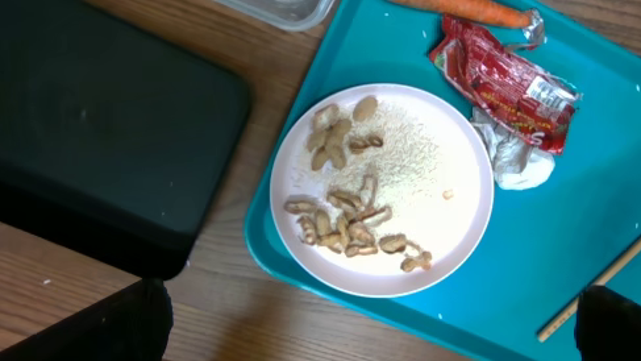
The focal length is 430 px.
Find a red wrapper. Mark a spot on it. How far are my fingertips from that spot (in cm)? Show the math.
Where the fingertips would meet: pixel (370, 302), depth ≈ 9.5 cm
Red wrapper: pixel (507, 84), depth ≈ 34.6 cm
Forward = object depth - fingertip depth = 34.6 - 9.5 = 25.1 cm
Right of the fingertips ≈ 10.8 cm
Down from the fingertips ≈ -8.7 cm
Distance = √(forward² + right² + down²) = √(25.1² + 10.8² + (-8.7)²) = 28.7 cm
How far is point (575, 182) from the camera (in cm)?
38.3
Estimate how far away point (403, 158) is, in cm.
36.3
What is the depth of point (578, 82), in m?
0.36
